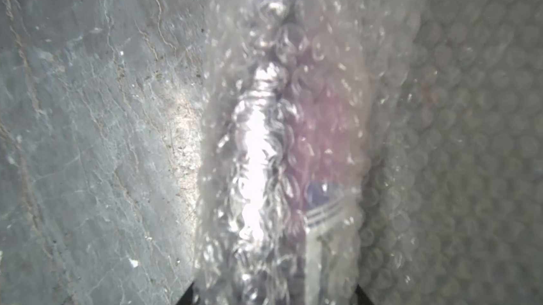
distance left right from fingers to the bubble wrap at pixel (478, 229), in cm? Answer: 9.8 to the right
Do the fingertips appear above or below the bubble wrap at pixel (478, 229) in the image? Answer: below
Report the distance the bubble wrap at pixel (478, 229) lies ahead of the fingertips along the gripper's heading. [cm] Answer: 1.8
